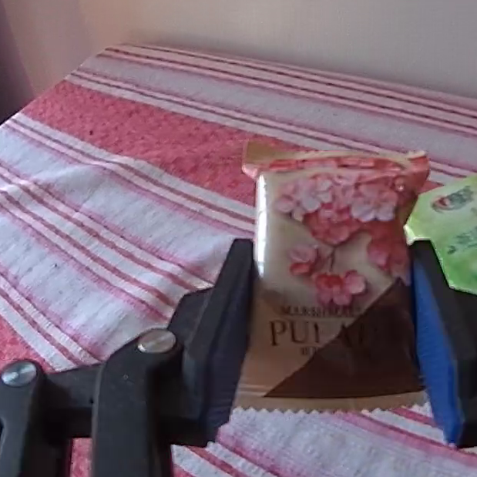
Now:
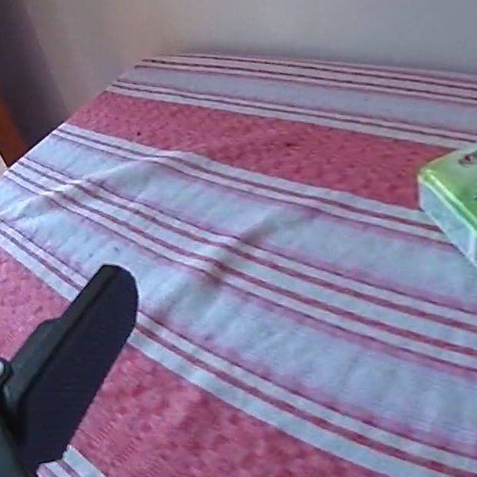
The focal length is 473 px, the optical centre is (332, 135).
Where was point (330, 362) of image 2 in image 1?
[273, 421]
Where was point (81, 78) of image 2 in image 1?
[47, 61]
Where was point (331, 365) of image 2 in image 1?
[275, 424]
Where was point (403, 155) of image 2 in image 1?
hidden
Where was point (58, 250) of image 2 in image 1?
out of view
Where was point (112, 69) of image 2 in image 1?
[77, 54]
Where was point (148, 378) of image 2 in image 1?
hidden
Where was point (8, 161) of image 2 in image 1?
out of view
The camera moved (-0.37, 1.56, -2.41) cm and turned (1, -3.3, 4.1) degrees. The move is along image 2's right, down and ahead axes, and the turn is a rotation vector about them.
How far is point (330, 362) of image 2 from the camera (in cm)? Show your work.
Match in image 1: (273, 421)
Lens distortion: too large to triangulate
Depth ≈ 16.0 cm
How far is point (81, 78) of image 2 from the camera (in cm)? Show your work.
Match in image 1: (47, 61)
Lens distortion: too large to triangulate
Depth ≈ 56.8 cm
